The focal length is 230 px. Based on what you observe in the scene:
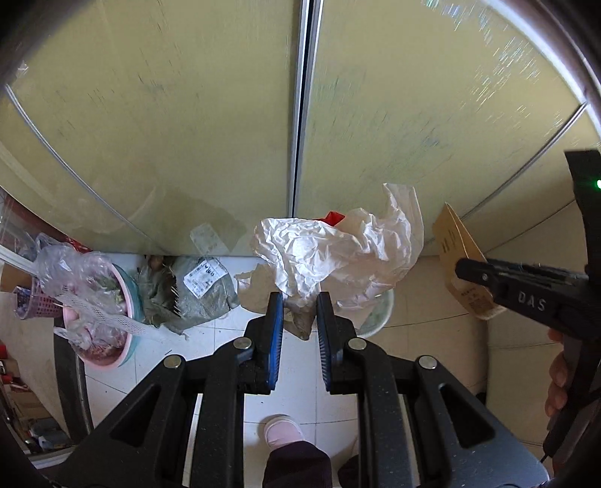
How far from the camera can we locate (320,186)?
0.340 m

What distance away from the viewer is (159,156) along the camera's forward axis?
9.80 inches

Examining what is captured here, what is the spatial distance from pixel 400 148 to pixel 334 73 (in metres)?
0.135

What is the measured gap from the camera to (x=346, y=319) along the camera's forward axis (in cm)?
9.3

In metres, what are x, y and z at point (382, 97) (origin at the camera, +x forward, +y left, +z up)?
(0.182, -0.079, 0.141)

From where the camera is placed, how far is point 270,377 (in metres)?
0.067

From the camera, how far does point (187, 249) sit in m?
0.555

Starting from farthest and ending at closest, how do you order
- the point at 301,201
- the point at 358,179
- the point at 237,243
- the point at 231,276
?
the point at 231,276, the point at 237,243, the point at 301,201, the point at 358,179

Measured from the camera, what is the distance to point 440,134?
0.218m

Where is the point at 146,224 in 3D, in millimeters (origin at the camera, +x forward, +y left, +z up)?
(429, 343, 40)

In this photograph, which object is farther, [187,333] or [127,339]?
[187,333]

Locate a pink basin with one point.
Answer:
(112,356)

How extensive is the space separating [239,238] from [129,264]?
1.289 feet

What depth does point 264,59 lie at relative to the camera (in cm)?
14.6

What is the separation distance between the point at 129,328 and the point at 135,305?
0.228 ft

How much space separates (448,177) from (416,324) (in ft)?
1.565

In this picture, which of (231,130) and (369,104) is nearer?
(369,104)

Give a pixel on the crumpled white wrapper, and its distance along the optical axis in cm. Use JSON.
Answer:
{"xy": [330, 251], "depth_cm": 12.6}

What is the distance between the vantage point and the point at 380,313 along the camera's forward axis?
1.534 ft
